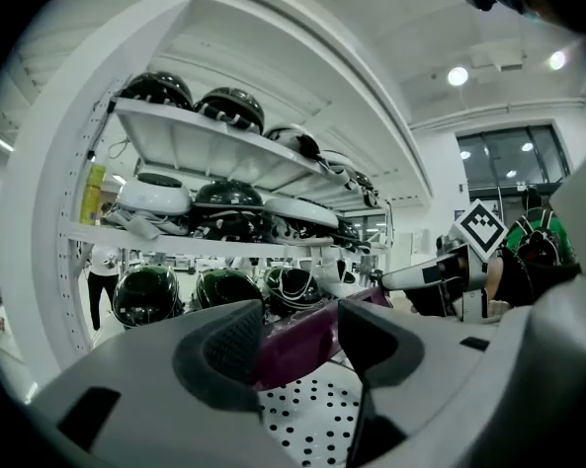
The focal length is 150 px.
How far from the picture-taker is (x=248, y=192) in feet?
1.83

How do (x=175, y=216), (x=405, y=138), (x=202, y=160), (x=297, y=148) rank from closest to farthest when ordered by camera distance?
(x=175, y=216), (x=297, y=148), (x=202, y=160), (x=405, y=138)

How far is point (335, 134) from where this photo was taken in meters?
1.72

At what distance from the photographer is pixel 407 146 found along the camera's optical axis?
162.6cm

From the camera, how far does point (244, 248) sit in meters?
0.50

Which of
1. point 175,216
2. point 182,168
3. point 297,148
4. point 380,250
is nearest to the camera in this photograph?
point 175,216

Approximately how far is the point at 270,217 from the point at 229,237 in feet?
0.84

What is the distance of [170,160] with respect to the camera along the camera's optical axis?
68.1 cm

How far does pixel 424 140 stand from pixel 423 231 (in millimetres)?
2731

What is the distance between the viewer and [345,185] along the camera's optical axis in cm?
75.4

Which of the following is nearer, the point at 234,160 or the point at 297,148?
the point at 297,148

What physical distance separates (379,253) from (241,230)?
1.11 m

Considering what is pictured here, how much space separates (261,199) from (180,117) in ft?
1.42

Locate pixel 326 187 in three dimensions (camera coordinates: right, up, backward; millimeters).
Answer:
(232, 325, -988)

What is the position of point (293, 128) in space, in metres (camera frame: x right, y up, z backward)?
(0.001, 0.498, -0.616)

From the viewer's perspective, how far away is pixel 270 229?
677 mm

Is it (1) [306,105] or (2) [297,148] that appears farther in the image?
(1) [306,105]

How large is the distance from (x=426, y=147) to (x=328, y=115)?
408.2cm

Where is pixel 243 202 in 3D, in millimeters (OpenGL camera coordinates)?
(-171, 107, -499)

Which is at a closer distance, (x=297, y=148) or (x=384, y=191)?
(x=297, y=148)

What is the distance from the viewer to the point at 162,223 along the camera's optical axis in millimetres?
374

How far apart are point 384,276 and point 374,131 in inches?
66.94

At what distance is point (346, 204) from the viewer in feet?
4.59
